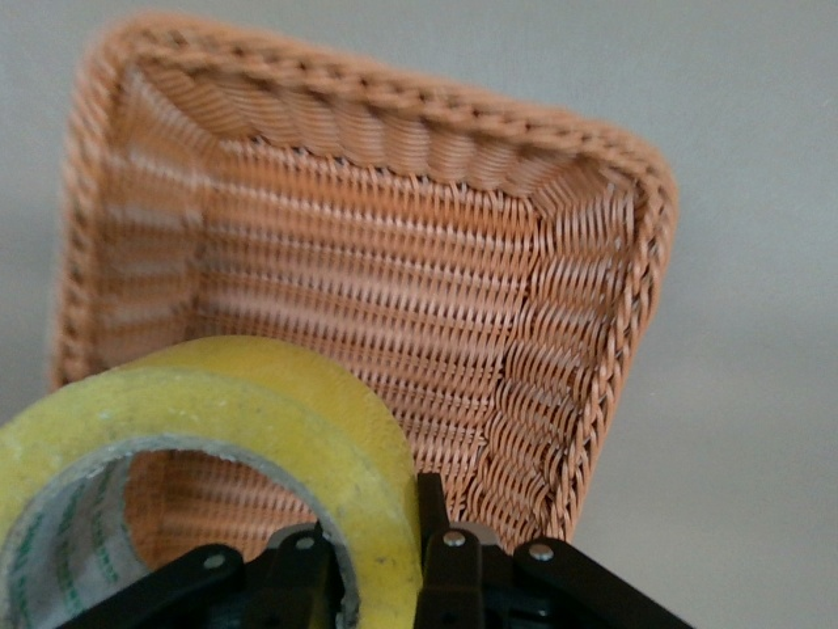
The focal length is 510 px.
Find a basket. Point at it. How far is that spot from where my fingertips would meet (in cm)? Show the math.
Where the fingertips would meet: pixel (388, 501), depth ≈ 16.4 cm
Basket: pixel (458, 241), depth ≈ 25.2 cm
Ahead = object depth - fingertip depth = 25.2 - 16.4 = 8.8 cm
Right of the fingertips ≈ 2.9 cm
Down from the fingertips ≈ -9.7 cm
Straight-line distance = √(ahead² + right² + down²) = √(8.8² + 2.9² + (-9.7)²) = 13.4 cm
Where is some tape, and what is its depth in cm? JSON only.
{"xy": [259, 402], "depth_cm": 10.8}
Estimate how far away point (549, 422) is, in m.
0.246
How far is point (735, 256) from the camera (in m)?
0.281
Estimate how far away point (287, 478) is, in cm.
11.1
